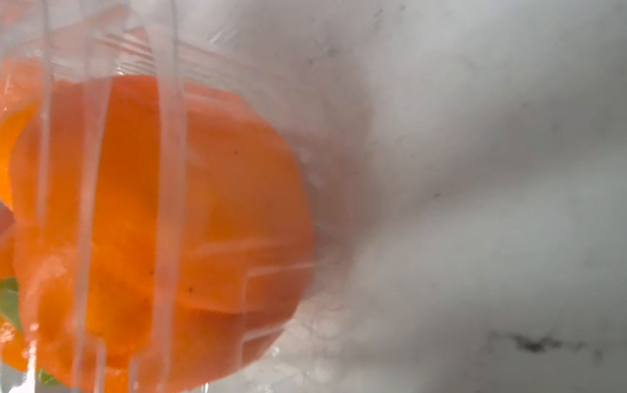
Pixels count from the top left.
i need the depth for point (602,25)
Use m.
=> Its depth is about 0.084 m.
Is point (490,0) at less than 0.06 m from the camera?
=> no
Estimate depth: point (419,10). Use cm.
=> Its depth is about 10.9 cm.
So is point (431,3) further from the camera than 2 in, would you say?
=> yes
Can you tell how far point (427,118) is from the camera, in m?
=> It's roughly 0.106 m from the lens.
